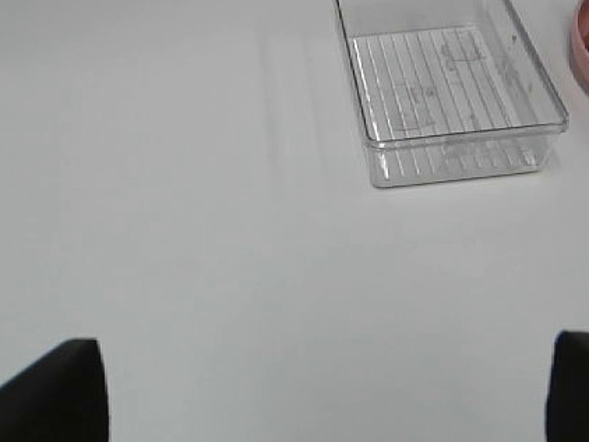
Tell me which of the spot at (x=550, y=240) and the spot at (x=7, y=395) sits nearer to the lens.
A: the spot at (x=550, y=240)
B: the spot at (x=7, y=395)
B

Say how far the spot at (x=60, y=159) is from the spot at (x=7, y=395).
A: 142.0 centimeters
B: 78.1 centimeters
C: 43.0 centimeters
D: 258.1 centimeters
C

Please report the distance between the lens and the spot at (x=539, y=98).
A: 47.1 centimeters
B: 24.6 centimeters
A

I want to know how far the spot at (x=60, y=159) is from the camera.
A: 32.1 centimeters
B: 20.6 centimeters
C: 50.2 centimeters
C

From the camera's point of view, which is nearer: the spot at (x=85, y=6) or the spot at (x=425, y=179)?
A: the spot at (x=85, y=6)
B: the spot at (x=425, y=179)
B

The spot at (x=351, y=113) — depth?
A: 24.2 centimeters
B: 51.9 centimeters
B

